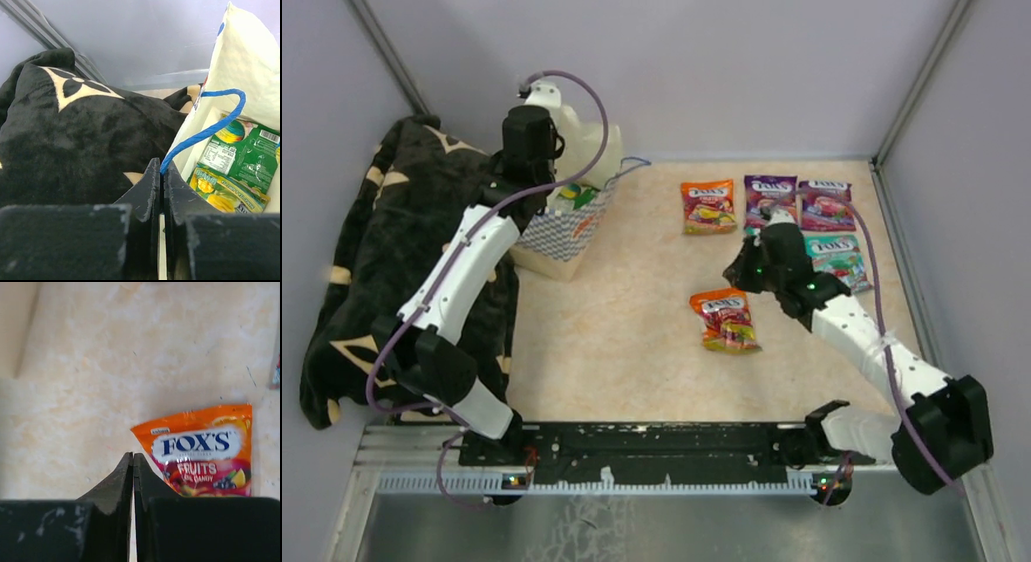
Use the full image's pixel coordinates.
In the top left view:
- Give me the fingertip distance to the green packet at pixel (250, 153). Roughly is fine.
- The green packet at pixel (250, 153) is 32 cm away.
